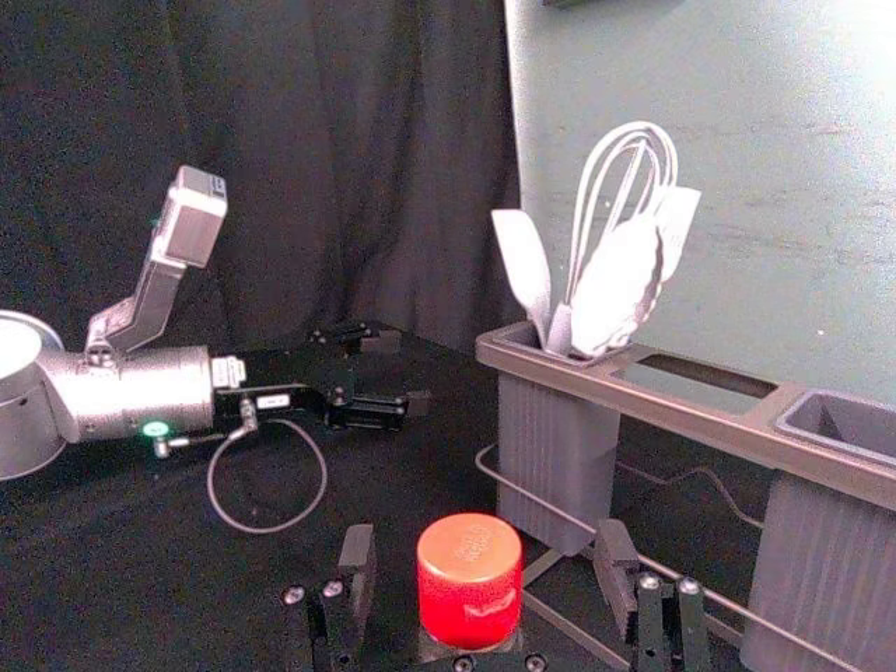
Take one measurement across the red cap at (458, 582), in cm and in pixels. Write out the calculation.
Physical size ≈ 2.8 cm
Edge pixels: (419, 582), (521, 582)
Size in pixels = 521 − 419 = 102 px
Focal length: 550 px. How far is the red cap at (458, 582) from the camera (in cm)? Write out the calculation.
Distance from the camera = focal length × physical size / size in pixels = 550 × 2.8 / 102 = 15.1 cm
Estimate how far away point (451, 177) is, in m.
0.924
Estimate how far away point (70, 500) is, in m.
0.456
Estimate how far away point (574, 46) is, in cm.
83.9
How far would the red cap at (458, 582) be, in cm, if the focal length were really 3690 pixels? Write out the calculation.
Distance from the camera = focal length × physical size / size in pixels = 3690 × 2.8 / 102 = 101.3 cm
